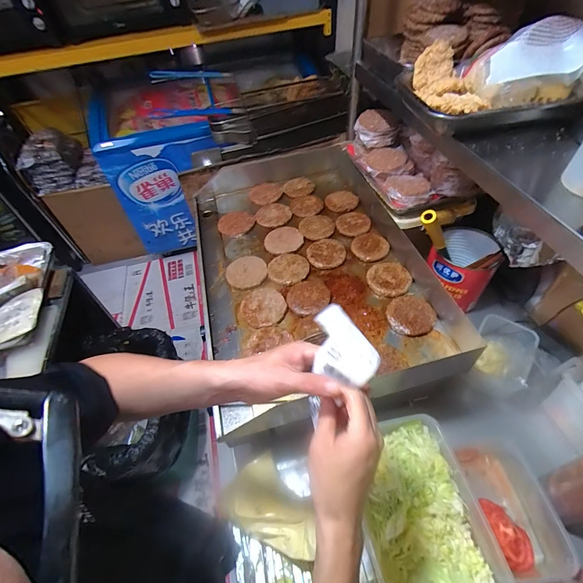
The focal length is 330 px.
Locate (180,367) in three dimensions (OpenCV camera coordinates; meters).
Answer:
(-0.128, 0.088, 0.379)

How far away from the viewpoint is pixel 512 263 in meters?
0.744

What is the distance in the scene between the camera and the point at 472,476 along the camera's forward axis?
24.45 inches

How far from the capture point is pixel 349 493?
11.67 inches

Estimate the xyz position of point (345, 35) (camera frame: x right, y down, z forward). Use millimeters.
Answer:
(234, -1103, 1415)

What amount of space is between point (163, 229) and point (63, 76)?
0.837 metres

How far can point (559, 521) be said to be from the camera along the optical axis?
52.8 cm

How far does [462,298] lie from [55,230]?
195.2 cm

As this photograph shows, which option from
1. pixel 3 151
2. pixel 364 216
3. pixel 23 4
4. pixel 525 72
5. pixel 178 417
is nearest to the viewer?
pixel 525 72

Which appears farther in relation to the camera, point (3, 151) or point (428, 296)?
point (3, 151)

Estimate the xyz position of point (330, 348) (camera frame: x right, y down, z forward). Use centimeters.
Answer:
(4.1, 5.8, 33.8)

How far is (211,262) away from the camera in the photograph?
0.832 meters

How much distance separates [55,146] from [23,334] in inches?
47.26

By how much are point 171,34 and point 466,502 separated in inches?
66.05

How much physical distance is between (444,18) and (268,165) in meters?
0.522

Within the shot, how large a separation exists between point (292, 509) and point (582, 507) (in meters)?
0.438

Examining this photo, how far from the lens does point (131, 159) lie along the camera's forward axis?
1.460m

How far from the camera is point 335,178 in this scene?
997 millimetres

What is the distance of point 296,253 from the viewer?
0.813m

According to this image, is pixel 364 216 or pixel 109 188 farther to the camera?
pixel 109 188

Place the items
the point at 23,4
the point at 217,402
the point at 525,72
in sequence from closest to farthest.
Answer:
the point at 217,402 → the point at 525,72 → the point at 23,4

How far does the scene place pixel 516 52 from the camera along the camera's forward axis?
1.622 feet

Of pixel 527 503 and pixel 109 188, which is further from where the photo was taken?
pixel 109 188
